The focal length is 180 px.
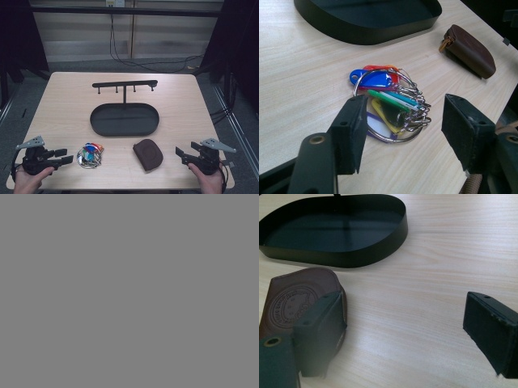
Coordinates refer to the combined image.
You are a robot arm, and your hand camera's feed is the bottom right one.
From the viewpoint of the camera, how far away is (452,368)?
5.71 inches

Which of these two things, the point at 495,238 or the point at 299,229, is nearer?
the point at 495,238

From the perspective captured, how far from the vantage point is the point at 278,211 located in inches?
14.19

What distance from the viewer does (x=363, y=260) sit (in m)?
0.236

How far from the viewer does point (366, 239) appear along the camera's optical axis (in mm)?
280

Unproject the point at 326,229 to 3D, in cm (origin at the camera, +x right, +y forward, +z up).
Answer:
(-11.6, 32.8, 11.6)

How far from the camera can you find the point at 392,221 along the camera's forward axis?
297 millimetres

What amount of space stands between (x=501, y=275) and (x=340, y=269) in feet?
0.659

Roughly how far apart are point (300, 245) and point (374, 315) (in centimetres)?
21.6

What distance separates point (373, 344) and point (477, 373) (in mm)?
92

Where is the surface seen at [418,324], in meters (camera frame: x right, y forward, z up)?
(0.030, 0.176, -0.034)

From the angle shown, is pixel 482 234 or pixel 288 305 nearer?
pixel 288 305

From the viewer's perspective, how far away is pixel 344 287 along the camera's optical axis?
22.6cm

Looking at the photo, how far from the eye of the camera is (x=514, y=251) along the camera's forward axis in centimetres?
20.8

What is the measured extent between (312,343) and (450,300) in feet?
0.492

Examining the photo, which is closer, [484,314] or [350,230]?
[484,314]

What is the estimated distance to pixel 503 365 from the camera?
69 millimetres

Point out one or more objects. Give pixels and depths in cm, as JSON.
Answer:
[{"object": "brown leather pouch", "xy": [299, 301], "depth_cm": 17.9}]
